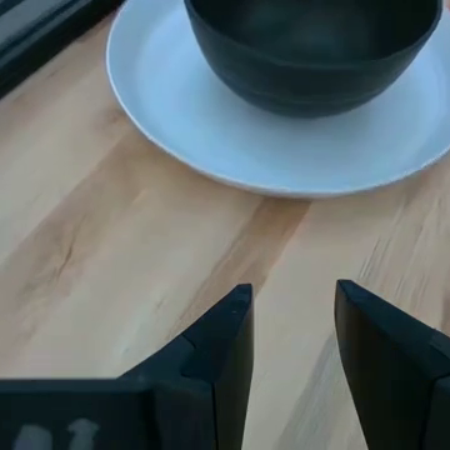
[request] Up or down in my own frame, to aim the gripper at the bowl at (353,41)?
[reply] up
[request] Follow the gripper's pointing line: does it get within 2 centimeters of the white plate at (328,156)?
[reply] nope
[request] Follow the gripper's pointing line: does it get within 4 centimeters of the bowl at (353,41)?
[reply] nope
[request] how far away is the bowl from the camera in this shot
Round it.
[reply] 29 centimeters
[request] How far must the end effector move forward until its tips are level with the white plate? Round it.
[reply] 16 centimeters
